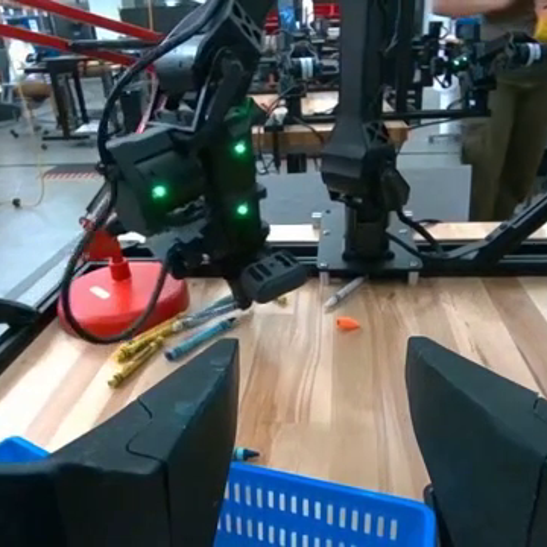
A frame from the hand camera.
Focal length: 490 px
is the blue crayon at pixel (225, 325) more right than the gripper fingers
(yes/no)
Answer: no
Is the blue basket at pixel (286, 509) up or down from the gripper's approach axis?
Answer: down
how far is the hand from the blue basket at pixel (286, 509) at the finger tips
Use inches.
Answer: 8.3 inches
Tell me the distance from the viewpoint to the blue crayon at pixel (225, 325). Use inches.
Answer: 20.9 inches
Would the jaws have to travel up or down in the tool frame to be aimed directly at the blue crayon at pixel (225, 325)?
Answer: down
